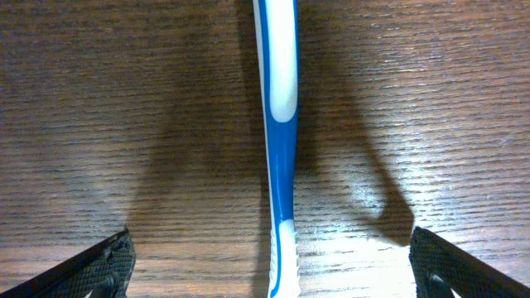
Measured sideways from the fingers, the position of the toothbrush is 0.3 cm right.
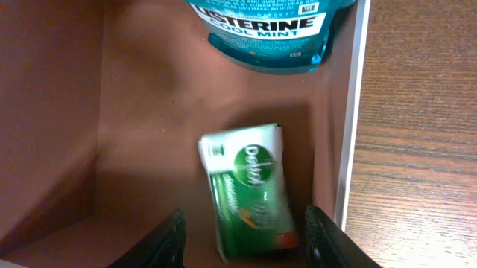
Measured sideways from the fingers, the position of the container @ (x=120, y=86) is 10.5 cm left.
